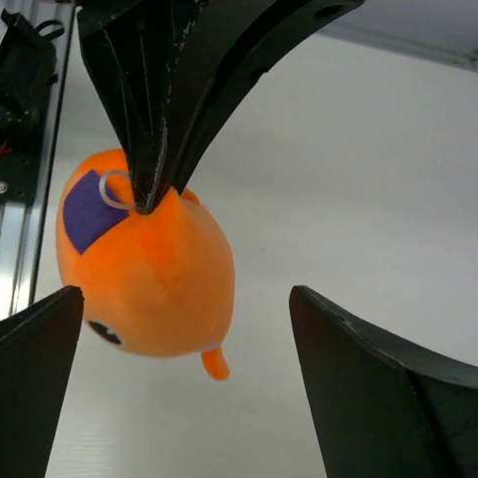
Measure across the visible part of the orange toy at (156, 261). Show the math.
True span ~ 8.9 cm
Opposite edges: (57, 230), (233, 285)
Apparent span = sqrt((233 - 57)**2 + (285 - 230)**2) = 184 px
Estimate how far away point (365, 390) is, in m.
0.086
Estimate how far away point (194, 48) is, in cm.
11.5
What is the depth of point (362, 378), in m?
0.087
